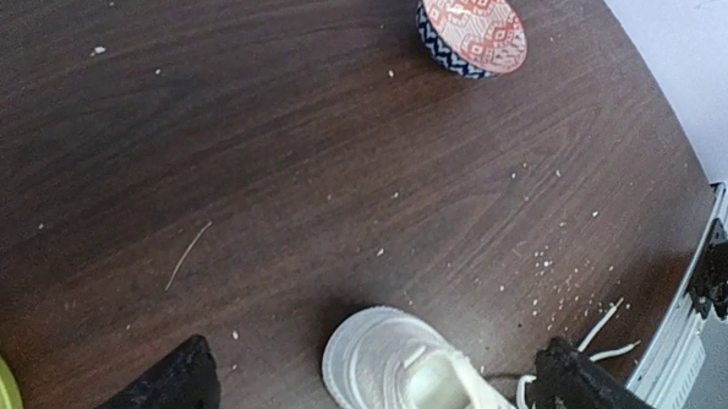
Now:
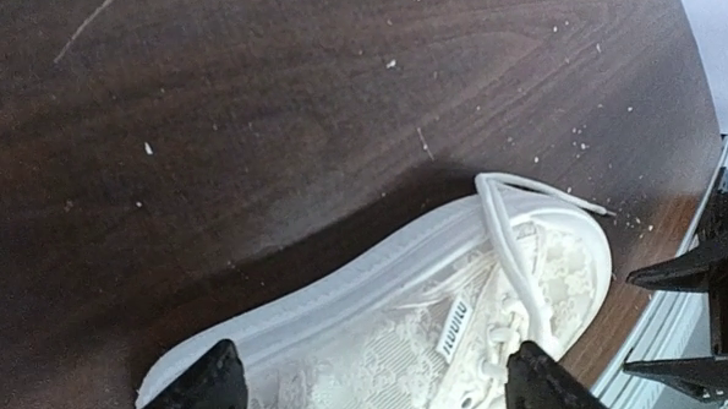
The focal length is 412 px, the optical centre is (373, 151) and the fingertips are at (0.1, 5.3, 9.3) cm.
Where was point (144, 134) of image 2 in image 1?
[231, 327]
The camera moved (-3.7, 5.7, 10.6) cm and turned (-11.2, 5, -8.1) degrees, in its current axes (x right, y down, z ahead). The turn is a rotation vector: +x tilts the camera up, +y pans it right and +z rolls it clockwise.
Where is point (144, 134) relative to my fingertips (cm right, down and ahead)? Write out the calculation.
Match in image 1: (231, 327)
Lens distortion: too large to triangulate
Estimated depth ≈ 14.4 cm
Right of the camera ≈ -8.9 cm
Down from the camera ≈ -0.7 cm
Offset = (right, down, depth) − fingertips = (-8.9, -0.7, 14.4) − (0.1, 5.3, 9.3) = (-9.0, -6.0, 5.1) cm
Between the fingers? no
